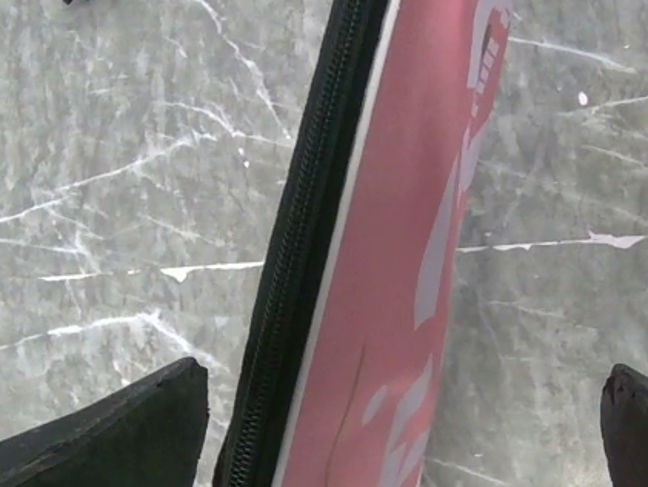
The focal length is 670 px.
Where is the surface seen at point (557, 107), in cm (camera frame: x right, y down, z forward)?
(13.9, -8.1, 38.6)

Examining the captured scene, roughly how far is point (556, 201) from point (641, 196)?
48 millimetres

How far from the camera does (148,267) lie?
504mm

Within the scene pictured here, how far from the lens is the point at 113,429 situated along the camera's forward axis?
0.358ft

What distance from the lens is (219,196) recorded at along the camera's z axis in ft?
1.589

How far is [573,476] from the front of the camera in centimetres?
35.6

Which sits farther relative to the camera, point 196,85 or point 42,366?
point 42,366

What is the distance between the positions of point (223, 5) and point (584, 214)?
0.295 metres

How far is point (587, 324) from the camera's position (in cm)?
36.3

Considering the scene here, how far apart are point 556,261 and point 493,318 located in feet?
0.166

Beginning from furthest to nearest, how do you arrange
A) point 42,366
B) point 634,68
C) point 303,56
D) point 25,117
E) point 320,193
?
1. point 25,117
2. point 42,366
3. point 303,56
4. point 634,68
5. point 320,193

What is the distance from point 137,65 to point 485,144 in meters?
0.274

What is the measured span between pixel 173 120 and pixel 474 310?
0.857 feet

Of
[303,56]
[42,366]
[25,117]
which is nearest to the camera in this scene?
[303,56]

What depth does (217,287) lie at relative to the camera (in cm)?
47.6

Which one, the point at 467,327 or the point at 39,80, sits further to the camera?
the point at 39,80

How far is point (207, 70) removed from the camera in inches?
19.71

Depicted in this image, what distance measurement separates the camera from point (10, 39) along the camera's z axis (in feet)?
1.931

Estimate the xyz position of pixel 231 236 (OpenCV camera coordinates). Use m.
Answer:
(-0.061, -0.004, 0.476)

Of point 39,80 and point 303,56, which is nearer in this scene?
point 303,56

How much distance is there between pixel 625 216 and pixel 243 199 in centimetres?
25.2

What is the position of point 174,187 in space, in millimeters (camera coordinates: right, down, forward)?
(-103, -39, 502)

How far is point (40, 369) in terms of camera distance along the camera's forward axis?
538 mm
